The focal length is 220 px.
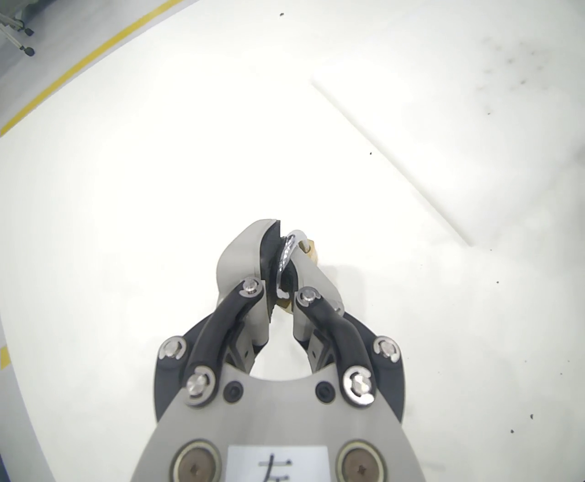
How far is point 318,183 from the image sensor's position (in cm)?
18.3

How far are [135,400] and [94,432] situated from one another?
55 mm

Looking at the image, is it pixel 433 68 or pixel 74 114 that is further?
pixel 74 114

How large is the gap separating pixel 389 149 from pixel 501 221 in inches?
4.16

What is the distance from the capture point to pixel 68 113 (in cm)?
22.8

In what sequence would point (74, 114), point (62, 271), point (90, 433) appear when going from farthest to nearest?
point (74, 114) → point (62, 271) → point (90, 433)

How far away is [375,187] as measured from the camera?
0.177 meters

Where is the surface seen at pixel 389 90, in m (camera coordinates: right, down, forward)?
(0.093, -0.134, 0.186)

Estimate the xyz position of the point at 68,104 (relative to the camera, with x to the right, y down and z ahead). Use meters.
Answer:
(-0.251, -0.161, 0.231)

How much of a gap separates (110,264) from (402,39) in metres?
0.345

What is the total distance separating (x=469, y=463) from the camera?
142 mm

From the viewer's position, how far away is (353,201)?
0.177 meters

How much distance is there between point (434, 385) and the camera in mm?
153

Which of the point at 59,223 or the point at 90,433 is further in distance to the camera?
the point at 59,223

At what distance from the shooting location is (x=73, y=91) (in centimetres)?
23.3

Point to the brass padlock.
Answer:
(312,251)

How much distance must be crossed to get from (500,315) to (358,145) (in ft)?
0.565

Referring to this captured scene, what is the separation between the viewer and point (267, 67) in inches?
8.02
